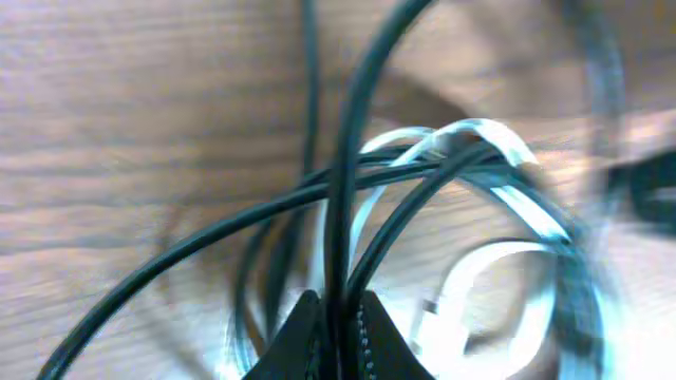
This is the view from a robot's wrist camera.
Judging by eye, the spot at x=503, y=220 is 14 centimetres from the camera.
Judging by eye, the spot at x=106, y=225 is 12 centimetres from the camera.
Judging by eye, the spot at x=275, y=277 is 13 centimetres from the camera.
Judging by eye, the spot at x=117, y=89 is 12 centimetres from the camera.
Judging by eye, the spot at x=119, y=305 is 12 centimetres from the camera.
